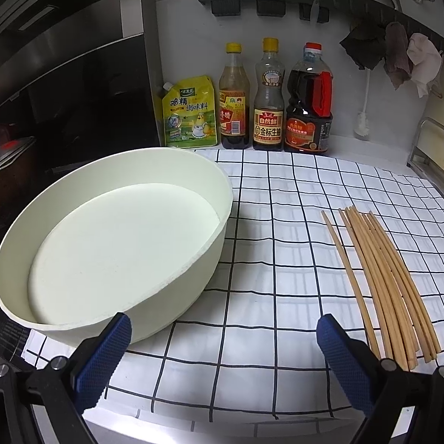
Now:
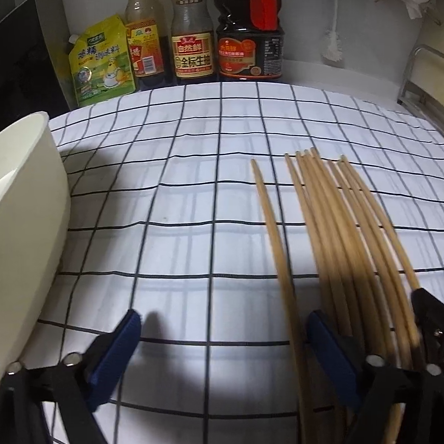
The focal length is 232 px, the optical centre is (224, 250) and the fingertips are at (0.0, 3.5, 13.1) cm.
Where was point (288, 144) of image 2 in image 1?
[338, 202]
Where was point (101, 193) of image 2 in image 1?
[231, 218]
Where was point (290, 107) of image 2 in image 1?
[337, 176]
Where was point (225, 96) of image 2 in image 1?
[295, 164]
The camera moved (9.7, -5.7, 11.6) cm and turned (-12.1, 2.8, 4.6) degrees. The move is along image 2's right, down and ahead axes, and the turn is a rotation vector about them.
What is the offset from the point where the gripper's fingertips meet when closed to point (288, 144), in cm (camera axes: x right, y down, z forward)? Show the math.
In image 1: (338, 202)
Lens distortion: too large to triangulate
Estimated depth: about 20.3 cm
Right of the camera: about 6.2 cm
Down from the camera: about -10.3 cm
Offset = (right, down, depth) - fingertips = (6.2, -10.3, 20.3) - (0.0, 3.5, 13.1) = (6.2, -13.8, 7.2) cm
If I closed now, would that point be between the fingertips? no
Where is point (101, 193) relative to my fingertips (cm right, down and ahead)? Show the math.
In image 1: (231, 218)
Lens distortion: too large to triangulate
Estimated depth: about 18.0 cm
Right of the camera: about -10.9 cm
Down from the camera: about -5.1 cm
Offset = (right, down, depth) - fingertips = (-10.9, -5.1, 18.0) - (0.0, 3.5, 13.1) = (-10.9, -8.6, 4.9) cm
If I closed now, would that point be between the fingertips? no
